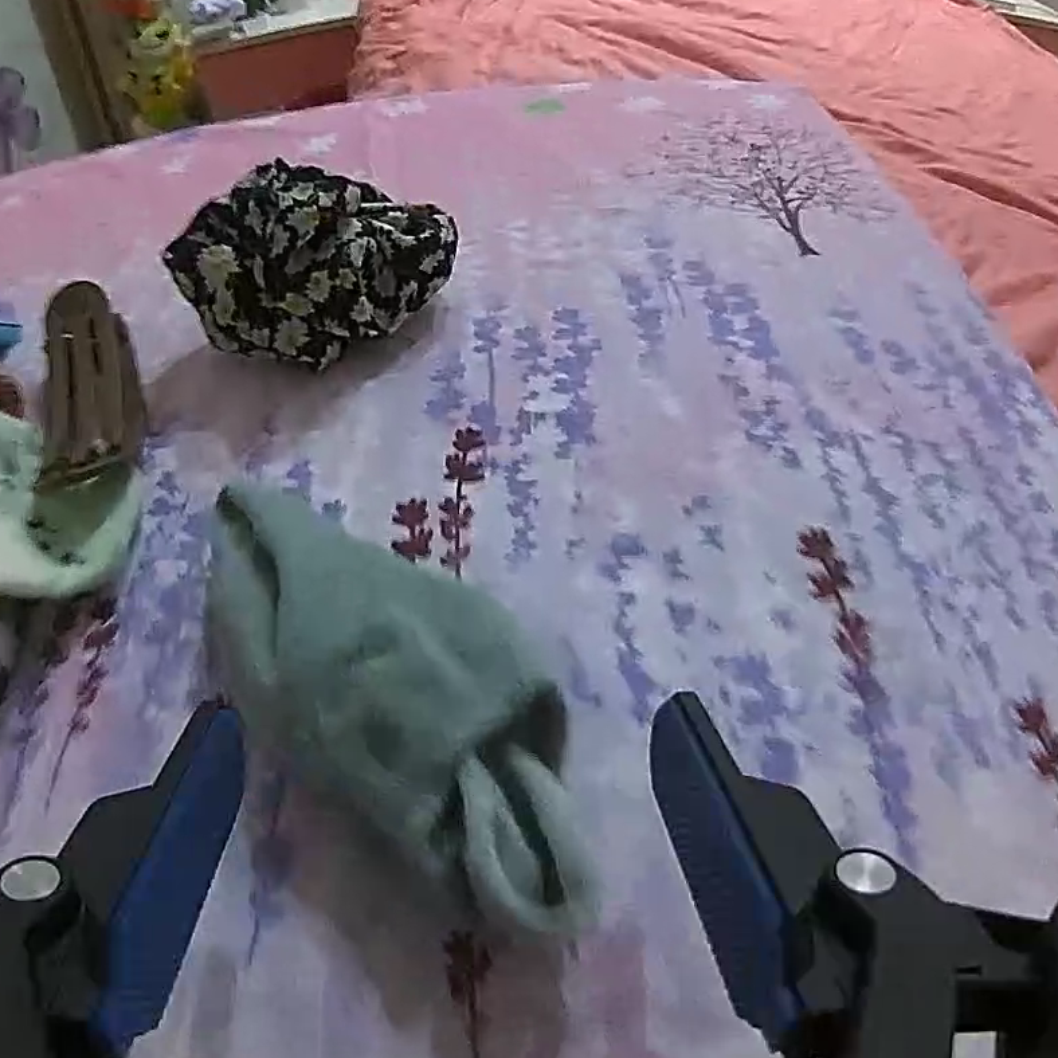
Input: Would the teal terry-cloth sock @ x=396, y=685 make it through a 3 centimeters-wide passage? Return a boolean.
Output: false
